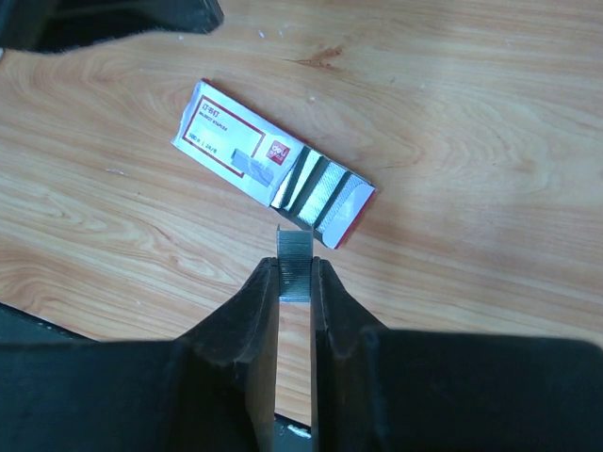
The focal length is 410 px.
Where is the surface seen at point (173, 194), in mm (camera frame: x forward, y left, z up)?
(240, 77, 19)

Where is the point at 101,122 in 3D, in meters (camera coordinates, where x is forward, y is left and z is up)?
(0.247, 0.125, 0.064)

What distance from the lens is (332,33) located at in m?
0.203

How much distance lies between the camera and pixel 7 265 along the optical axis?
285 millimetres

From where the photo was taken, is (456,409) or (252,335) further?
(252,335)

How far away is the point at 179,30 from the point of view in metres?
0.164

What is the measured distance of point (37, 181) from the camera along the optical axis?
267mm

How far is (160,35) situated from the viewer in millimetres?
228

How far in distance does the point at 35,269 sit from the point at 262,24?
0.741 ft

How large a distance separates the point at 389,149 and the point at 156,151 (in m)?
0.135

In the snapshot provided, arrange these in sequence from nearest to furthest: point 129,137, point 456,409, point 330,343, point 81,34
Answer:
point 456,409, point 330,343, point 81,34, point 129,137

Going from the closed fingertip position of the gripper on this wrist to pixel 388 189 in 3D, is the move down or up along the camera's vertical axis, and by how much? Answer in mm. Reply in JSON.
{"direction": "up", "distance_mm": 36}

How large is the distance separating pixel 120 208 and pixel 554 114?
0.794ft

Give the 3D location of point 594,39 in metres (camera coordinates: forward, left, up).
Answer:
(0.175, -0.126, 0.080)

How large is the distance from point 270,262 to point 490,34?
146 mm

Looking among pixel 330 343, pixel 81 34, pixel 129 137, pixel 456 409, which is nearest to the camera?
pixel 456 409

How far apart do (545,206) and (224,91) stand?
0.565 ft

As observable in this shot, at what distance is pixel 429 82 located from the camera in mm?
194

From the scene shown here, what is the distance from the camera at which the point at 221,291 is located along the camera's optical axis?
0.790 ft

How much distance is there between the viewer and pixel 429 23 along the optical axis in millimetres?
191

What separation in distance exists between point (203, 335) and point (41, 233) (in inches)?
9.82

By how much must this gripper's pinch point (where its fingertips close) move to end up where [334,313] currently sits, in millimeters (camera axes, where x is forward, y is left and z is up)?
(-55, -17, -3)

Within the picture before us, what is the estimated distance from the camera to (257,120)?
0.208 metres

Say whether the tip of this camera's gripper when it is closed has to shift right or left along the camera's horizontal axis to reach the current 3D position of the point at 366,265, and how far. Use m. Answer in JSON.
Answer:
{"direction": "right", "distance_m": 0.043}

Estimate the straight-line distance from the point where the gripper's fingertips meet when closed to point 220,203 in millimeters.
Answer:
97

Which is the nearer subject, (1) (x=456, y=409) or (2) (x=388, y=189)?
(1) (x=456, y=409)

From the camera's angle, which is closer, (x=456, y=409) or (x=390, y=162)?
(x=456, y=409)
